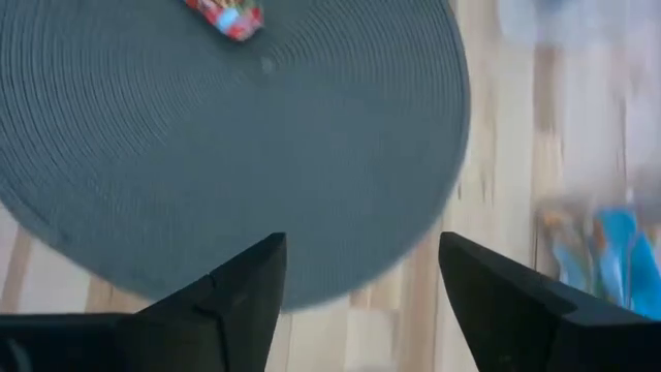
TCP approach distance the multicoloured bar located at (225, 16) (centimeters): 17.1
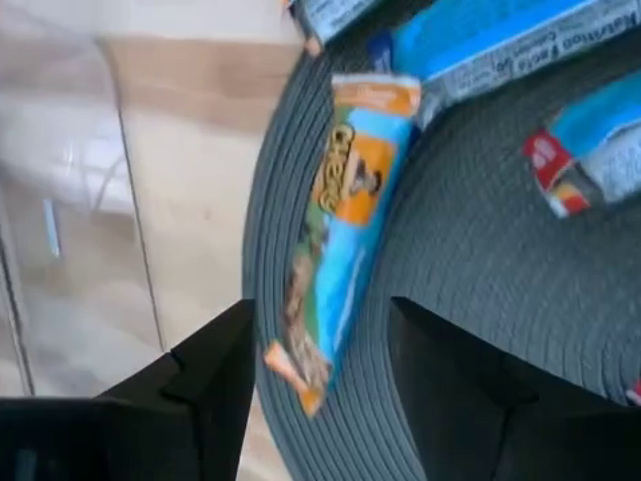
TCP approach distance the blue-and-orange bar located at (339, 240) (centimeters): 5.0
